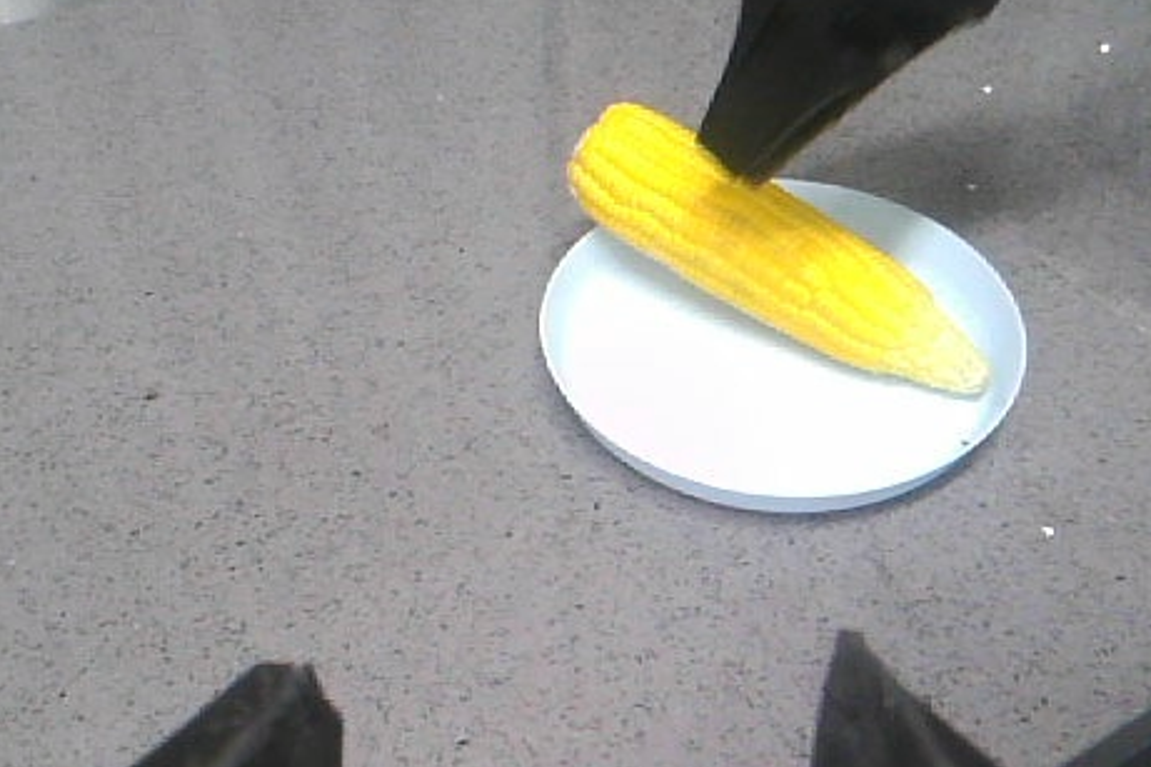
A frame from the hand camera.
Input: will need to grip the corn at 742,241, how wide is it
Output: 4.5 cm
